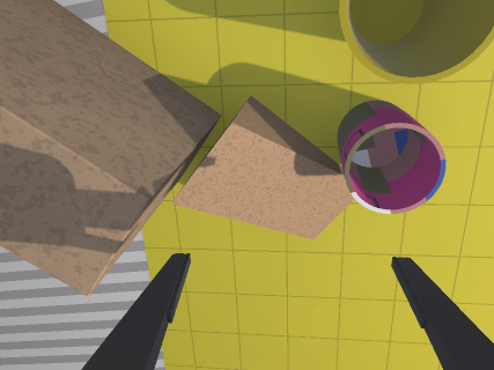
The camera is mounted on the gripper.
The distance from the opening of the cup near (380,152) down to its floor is 6 cm.
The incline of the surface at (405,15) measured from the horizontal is 0 deg.
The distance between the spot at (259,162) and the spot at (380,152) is 10 cm.
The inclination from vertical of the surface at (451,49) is 7 deg.
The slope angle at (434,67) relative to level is 82 deg.
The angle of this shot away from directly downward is 25 deg.
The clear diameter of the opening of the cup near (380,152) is 5 cm.
